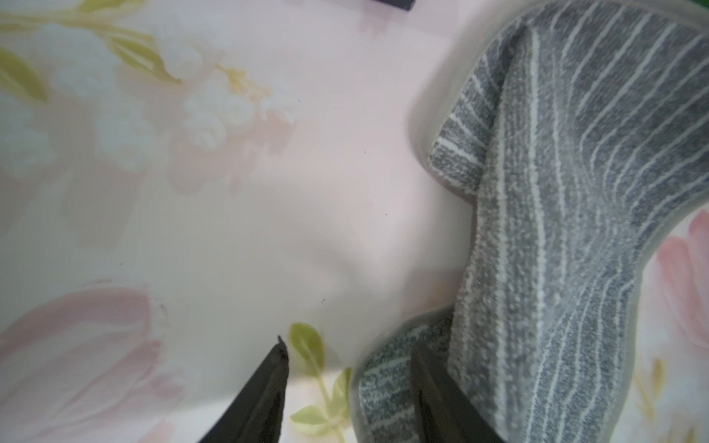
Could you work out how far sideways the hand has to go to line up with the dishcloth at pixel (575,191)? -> 0.09 m to the right or so.
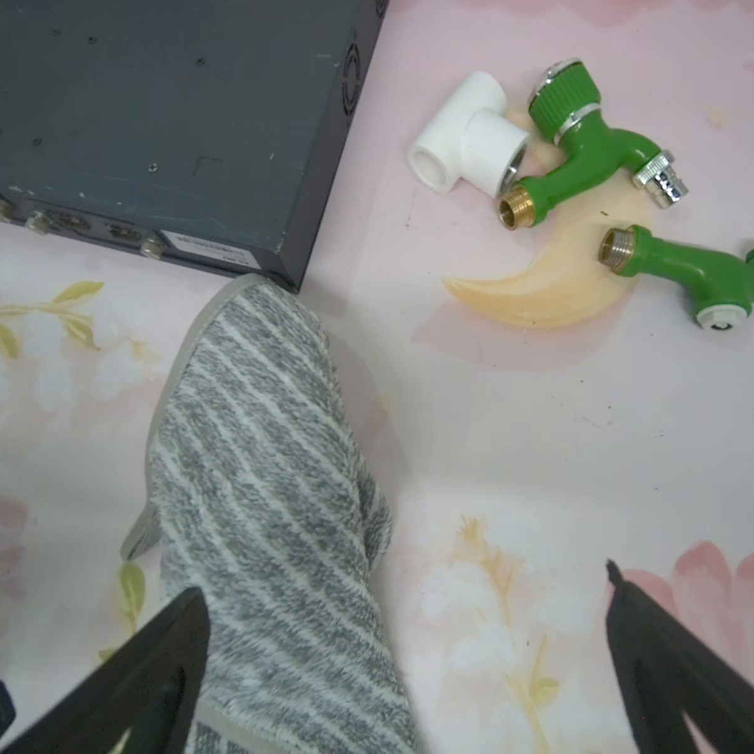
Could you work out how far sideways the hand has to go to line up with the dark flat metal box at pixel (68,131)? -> 0.19 m to the left or so.
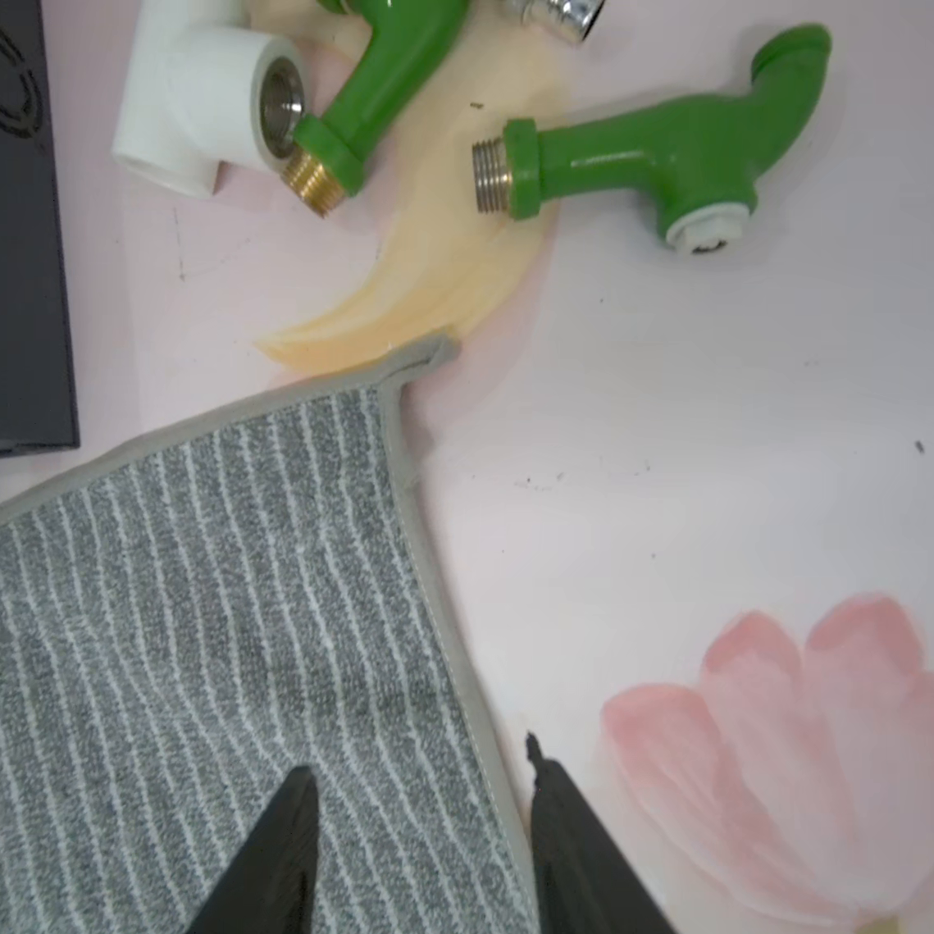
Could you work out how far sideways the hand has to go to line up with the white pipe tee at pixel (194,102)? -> 0.08 m to the left or so.
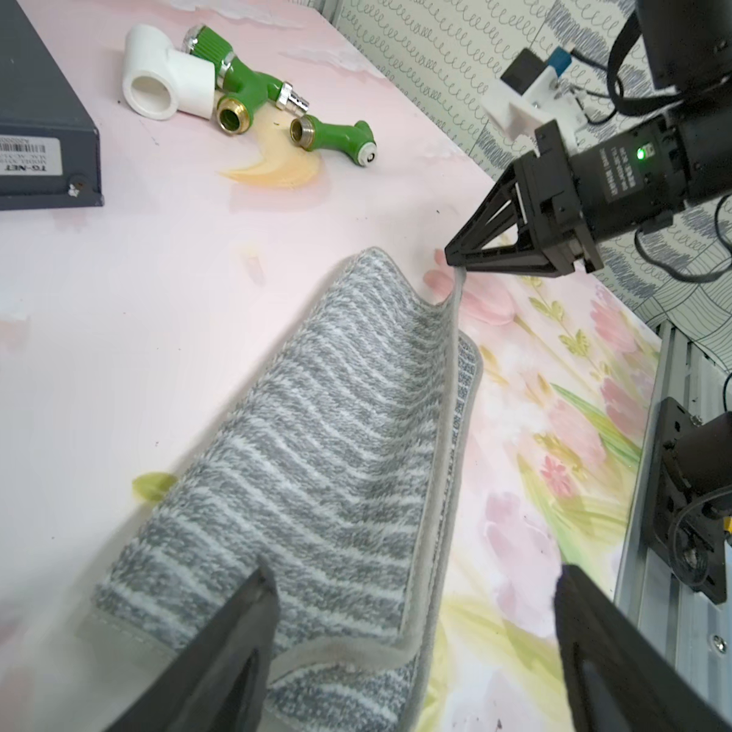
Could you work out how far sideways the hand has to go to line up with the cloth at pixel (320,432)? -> 0.05 m to the left or so.
